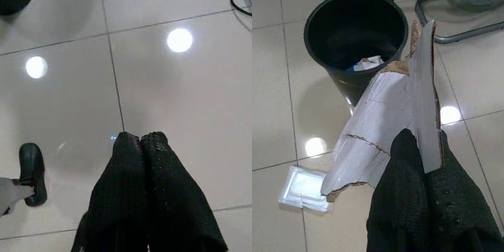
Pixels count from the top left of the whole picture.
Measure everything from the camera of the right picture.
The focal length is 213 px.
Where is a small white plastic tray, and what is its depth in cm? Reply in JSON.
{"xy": [302, 186], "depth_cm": 62.4}
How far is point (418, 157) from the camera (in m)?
0.070
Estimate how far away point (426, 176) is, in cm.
6.6
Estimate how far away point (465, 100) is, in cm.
75.2
